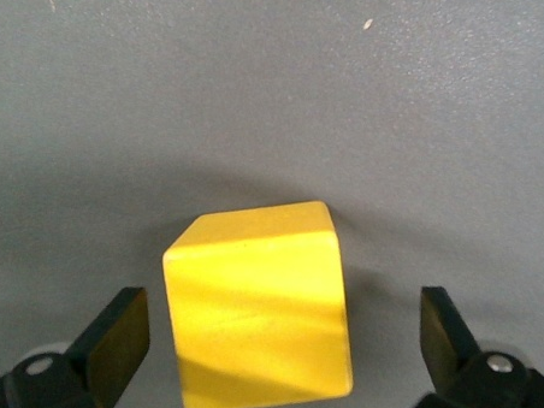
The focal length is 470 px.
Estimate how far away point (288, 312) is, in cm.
13.4
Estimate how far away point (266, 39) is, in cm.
17.9
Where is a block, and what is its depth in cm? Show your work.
Position in the image: (255, 288)
Endpoints: (171, 319), (345, 296)
Apparent size = sqrt((345 - 171)^2 + (319 - 296)^2) = 176 px
Physical size: about 5.0 cm
Depth = focal length * physical size / apparent size = 470 * 5.0 / 176 = 13.4 cm
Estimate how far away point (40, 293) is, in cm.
17.8
